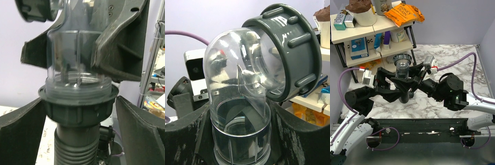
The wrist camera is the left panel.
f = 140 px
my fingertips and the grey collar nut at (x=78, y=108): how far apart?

0.055 m, roughly.

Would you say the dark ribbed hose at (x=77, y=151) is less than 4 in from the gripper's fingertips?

Yes.

